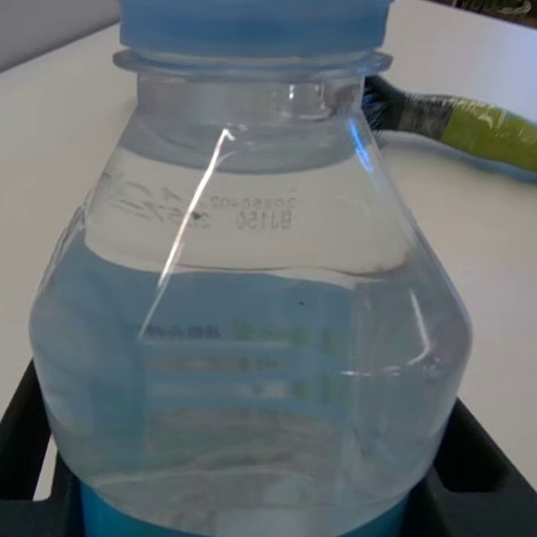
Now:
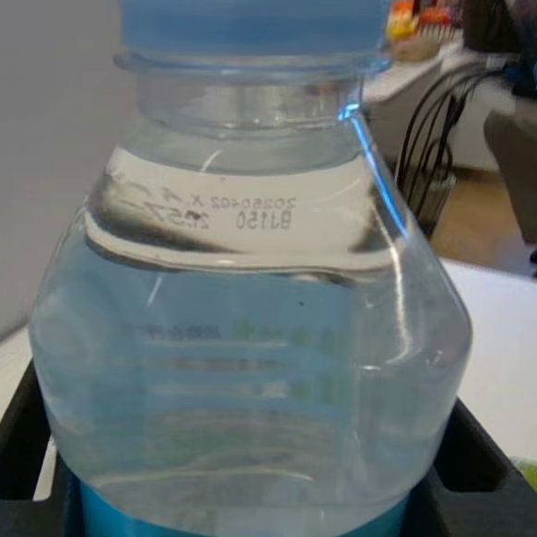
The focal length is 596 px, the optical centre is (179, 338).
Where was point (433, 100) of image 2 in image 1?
out of view
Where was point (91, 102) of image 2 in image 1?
out of view
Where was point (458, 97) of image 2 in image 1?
out of view
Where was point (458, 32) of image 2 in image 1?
out of view
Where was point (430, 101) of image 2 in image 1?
out of view
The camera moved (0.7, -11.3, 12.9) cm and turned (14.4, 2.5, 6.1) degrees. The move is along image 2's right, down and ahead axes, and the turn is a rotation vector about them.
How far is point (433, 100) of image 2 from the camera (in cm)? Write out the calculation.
In image 1: out of view, so can't triangulate
Depth by eye ~ 109.8 cm
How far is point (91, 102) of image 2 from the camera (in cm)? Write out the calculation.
In image 1: out of view, so can't triangulate
Depth by eye ~ 38.1 cm
